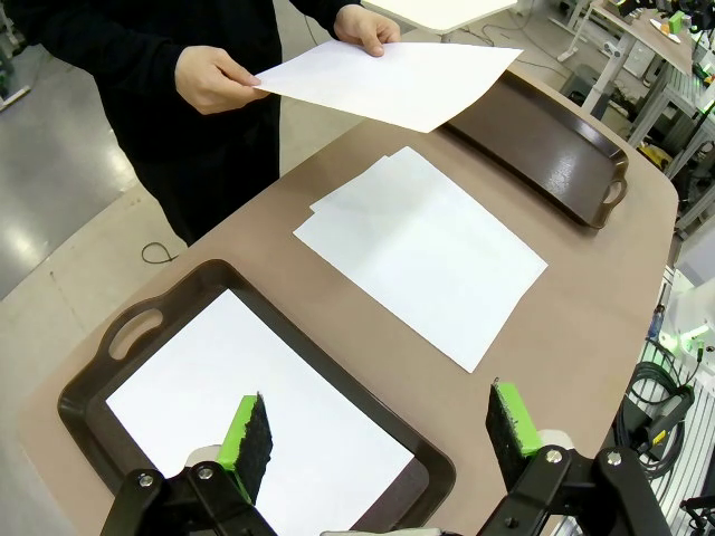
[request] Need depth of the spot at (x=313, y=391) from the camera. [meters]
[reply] 0.438 m.
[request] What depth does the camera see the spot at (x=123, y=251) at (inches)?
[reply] I'd estimate 58.4 in.
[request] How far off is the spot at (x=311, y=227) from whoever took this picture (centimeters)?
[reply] About 54.8 cm.
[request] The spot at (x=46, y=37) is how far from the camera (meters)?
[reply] Its depth is about 0.360 m.
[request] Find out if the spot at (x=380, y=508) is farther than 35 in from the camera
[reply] No
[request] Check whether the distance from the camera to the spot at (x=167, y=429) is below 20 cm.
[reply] No
